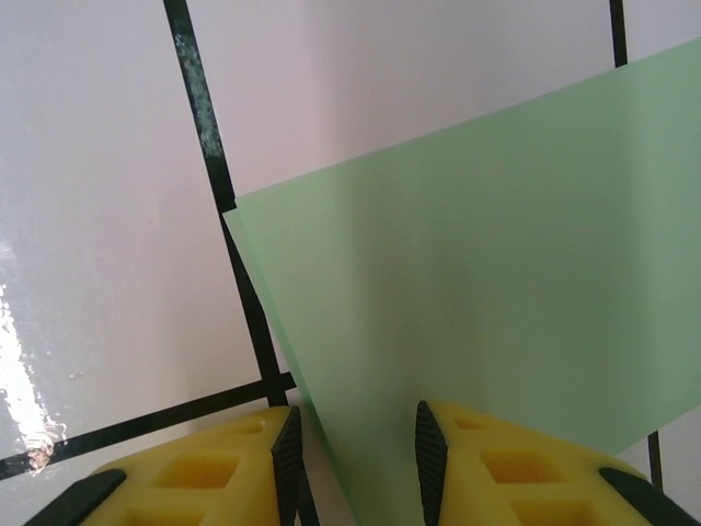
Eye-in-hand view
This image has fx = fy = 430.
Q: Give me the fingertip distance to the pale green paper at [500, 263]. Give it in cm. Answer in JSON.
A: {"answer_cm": 5.0}
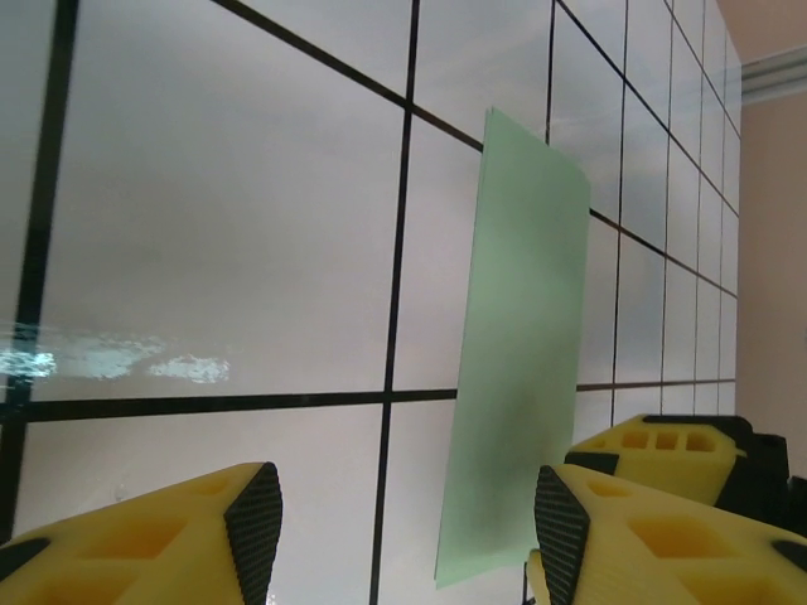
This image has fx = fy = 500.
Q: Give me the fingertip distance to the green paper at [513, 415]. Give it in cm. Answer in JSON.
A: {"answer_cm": 13.9}
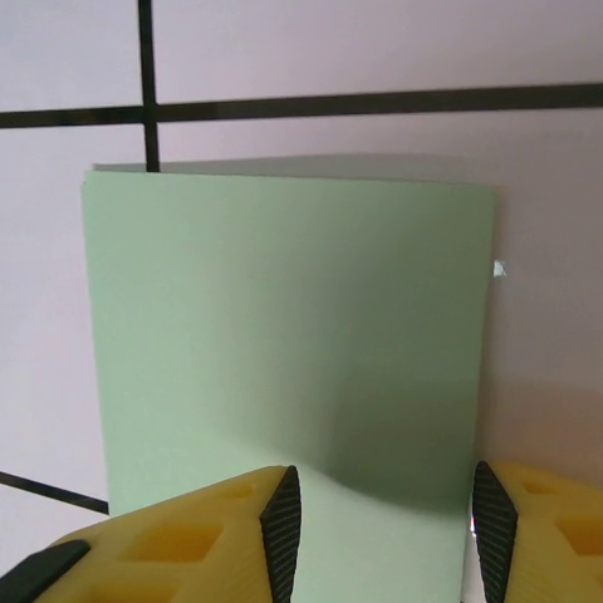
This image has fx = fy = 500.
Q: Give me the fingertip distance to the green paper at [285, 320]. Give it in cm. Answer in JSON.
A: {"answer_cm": 4.0}
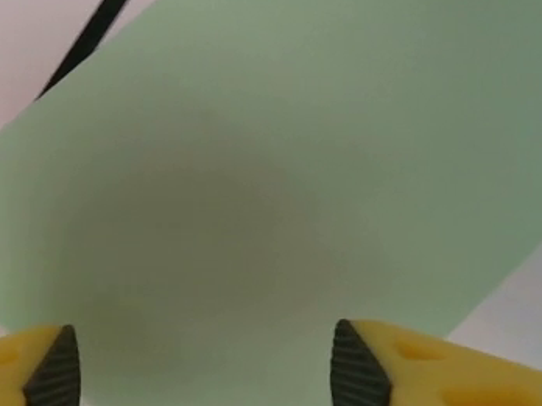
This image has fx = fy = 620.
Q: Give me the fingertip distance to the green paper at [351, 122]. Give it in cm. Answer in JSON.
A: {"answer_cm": 5.7}
